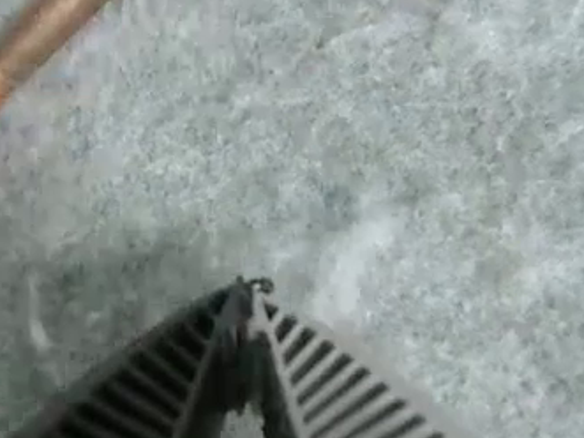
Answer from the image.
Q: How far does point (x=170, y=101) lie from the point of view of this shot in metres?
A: About 0.15m
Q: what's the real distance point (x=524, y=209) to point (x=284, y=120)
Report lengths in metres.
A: About 0.05m
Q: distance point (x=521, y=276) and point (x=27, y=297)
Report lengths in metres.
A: About 0.09m
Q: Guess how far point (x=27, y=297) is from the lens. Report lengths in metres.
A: About 0.15m
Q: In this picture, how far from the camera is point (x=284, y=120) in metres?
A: About 0.15m
